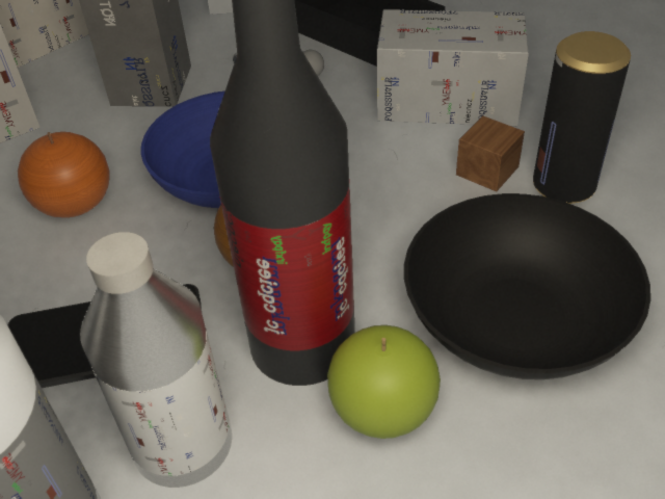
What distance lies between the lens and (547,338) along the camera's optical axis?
0.551 m

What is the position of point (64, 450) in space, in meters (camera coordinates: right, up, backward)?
(-0.134, -0.101, -0.393)

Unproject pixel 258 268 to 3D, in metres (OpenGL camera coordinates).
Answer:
(-0.044, -0.011, -0.459)

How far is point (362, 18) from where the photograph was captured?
873 mm

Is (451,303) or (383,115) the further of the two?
(383,115)

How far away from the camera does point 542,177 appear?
2.115 feet

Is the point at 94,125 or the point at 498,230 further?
the point at 94,125

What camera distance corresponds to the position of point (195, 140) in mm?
713

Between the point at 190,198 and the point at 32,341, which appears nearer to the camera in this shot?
the point at 32,341

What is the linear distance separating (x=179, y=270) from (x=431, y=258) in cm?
19.9

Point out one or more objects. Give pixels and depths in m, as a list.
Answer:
- cube (489,153): 0.644 m
- box (451,67): 0.692 m
- bowl (526,285): 0.587 m
- bottle (154,365): 0.401 m

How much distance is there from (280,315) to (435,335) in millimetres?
103

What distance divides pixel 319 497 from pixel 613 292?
252 millimetres

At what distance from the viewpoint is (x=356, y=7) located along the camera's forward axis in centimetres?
89.0

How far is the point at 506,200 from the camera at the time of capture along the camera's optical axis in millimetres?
595

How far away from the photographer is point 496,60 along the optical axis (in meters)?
0.682

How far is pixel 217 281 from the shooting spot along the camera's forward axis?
609 mm

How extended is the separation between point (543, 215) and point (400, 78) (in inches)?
7.77
